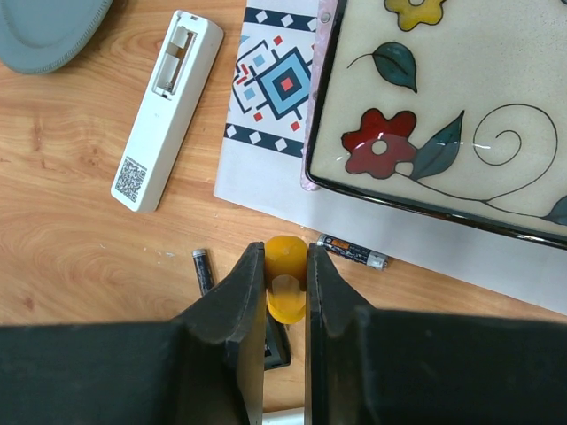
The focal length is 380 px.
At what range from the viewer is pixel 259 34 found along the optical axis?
25.1cm

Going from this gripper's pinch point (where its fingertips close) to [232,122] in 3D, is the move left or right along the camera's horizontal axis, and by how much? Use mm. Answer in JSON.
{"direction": "left", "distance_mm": 29}

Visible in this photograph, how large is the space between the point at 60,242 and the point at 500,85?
1.230 ft

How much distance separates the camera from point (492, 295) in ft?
0.645

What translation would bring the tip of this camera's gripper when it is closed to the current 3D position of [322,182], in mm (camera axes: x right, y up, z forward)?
(28, 34, 65)

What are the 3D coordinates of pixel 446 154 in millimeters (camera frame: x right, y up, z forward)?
(83, 30, 193)

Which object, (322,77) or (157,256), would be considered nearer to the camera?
(322,77)

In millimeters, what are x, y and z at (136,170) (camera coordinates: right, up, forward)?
(-110, 32, 285)

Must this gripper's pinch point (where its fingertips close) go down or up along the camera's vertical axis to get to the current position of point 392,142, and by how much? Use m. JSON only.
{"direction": "up", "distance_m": 0.055}

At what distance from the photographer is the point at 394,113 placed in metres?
0.206

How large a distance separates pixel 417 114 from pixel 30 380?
20.4cm

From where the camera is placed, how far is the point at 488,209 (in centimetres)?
17.8

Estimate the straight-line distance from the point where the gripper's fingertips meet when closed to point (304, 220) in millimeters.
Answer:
94

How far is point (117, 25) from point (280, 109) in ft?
0.619

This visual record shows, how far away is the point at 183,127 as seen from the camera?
0.927ft

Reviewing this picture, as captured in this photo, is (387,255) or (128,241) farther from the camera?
(128,241)

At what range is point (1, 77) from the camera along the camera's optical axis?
16.16 inches

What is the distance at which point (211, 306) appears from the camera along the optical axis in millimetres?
87

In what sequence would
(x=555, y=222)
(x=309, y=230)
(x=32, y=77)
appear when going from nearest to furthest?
(x=555, y=222), (x=309, y=230), (x=32, y=77)

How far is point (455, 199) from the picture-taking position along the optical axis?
185 millimetres

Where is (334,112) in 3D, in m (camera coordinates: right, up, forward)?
(0.029, 0.056, 0.214)

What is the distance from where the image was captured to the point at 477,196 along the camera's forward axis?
0.596ft

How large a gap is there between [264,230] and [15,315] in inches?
12.37

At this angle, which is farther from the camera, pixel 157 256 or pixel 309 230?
pixel 157 256

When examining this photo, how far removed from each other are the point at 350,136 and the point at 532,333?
188 millimetres

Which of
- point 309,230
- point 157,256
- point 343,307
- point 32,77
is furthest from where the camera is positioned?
point 32,77

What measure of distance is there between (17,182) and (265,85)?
0.308 m
